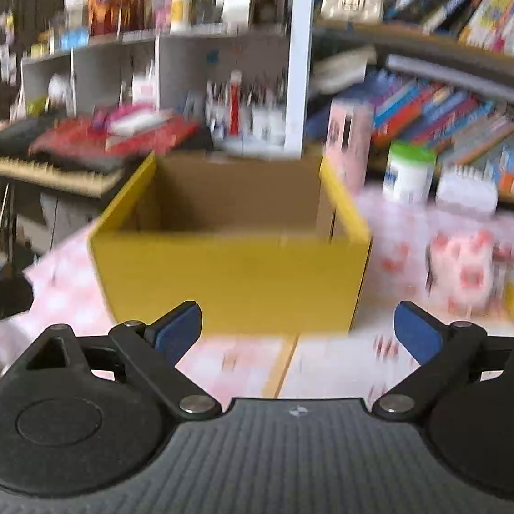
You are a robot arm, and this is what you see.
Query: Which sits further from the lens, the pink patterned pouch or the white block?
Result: When the white block and the pink patterned pouch are compared by camera distance, the farther is the white block.
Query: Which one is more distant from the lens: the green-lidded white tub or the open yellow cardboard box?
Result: In terms of distance to the camera, between the green-lidded white tub and the open yellow cardboard box the larger belongs to the green-lidded white tub.
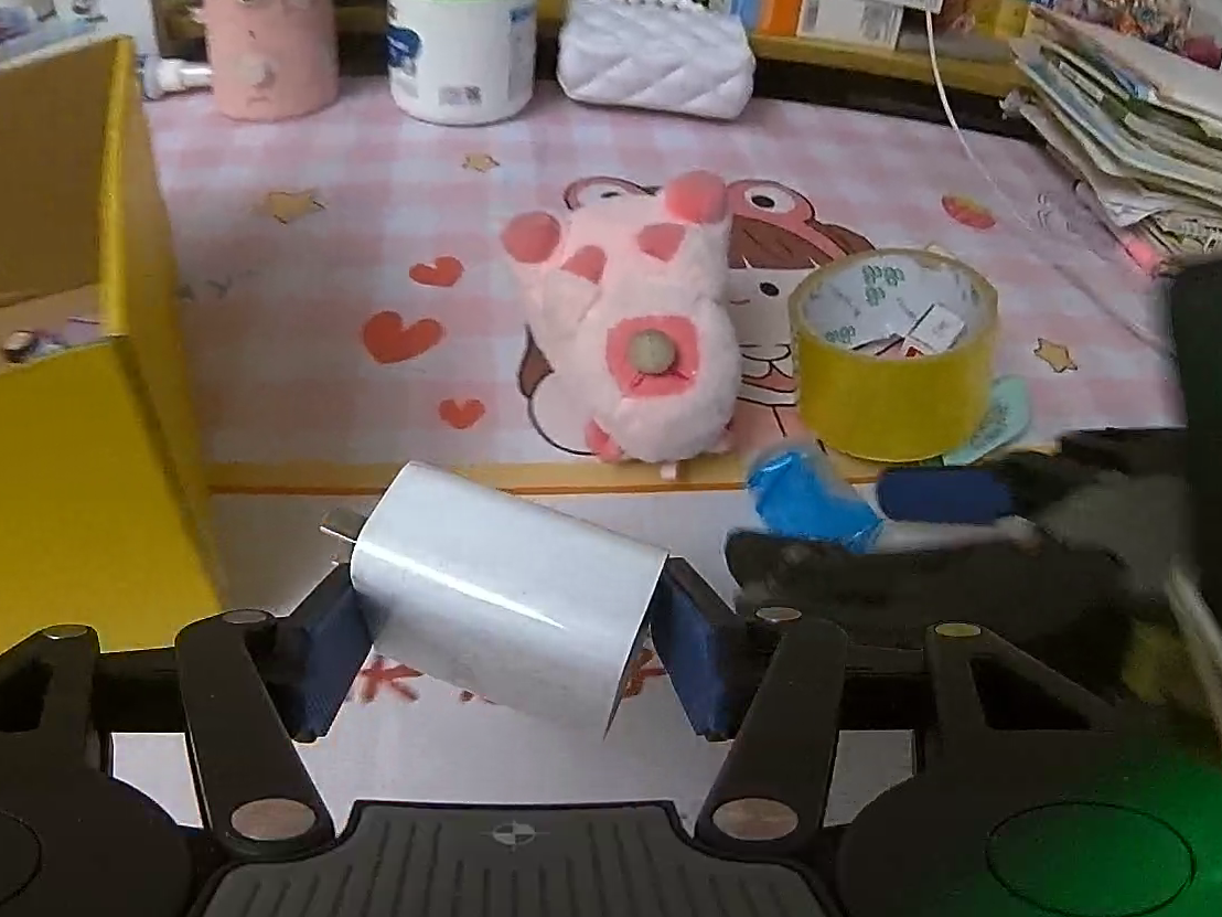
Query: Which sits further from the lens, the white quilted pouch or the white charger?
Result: When the white charger and the white quilted pouch are compared by camera distance, the farther is the white quilted pouch.
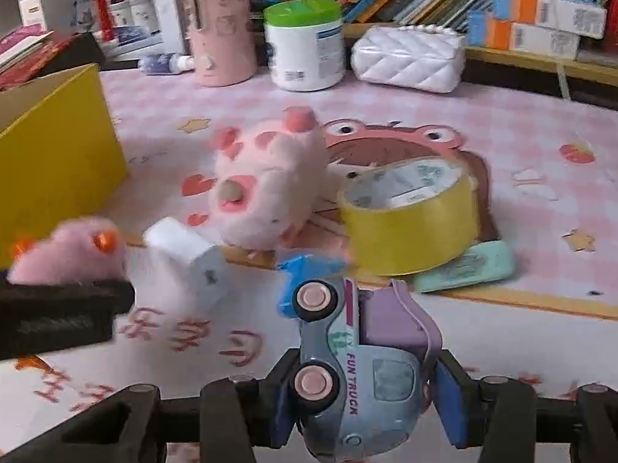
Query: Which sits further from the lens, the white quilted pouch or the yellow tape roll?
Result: When the yellow tape roll and the white quilted pouch are compared by camera distance, the farther is the white quilted pouch.
